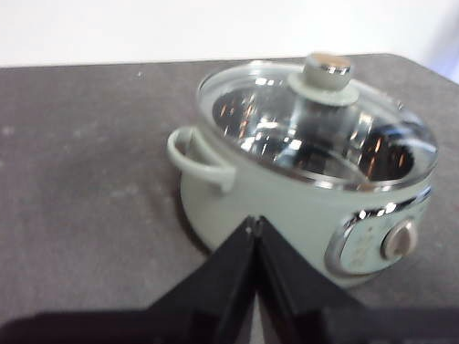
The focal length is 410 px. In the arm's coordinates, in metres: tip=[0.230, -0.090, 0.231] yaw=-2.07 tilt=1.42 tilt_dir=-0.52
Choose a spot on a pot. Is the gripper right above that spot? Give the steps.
Pot: pixel (297, 173)
Where the gripper would land: below the image
Error right in the image ≈ 0.046 m
Error up in the image ≈ 0.173 m
Image right, in the arm's axes = (cos(yaw), sin(yaw)) = (cos(-2.07), sin(-2.07)) = (-0.479, -0.878)
Image up, in the arm's axes = (-sin(yaw), cos(yaw)) = (0.878, -0.479)
Move = error right × image right + error up × image up = 0.046 × (-0.479, -0.878) + 0.173 × (0.878, -0.479) = (0.130, -0.123) m
Target = tip + move = (0.230, -0.090) + (0.130, -0.123) = (0.360, -0.213) m
Length of the move = √(0.130² + (-0.123)²) = 0.179 m
Lined up (within 0.02 m)? 0.179 ≥ 0.02, so no
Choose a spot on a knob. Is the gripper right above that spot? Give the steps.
Knob: pixel (401, 239)
Where the gripper would land: below the image
Error right in the image ≈ 0.146 m
Error up in the image ≈ 0.177 m
Image right, in the arm's axes = (cos(yaw), sin(yaw)) = (cos(-2.07), sin(-2.07)) = (-0.479, -0.878)
Image up, in the arm's axes = (-sin(yaw), cos(yaw)) = (0.878, -0.479)
Move = error right × image right + error up × image up = 0.146 × (-0.479, -0.878) + 0.177 × (0.878, -0.479) = (0.085, -0.213) m
Target = tip + move = (0.230, -0.090) + (0.085, -0.213) = (0.315, -0.303) m
Length of the move = √(0.085² + (-0.213)²) = 0.229 m
Lined up (within 0.02 m)? 0.229 ≥ 0.02, so no
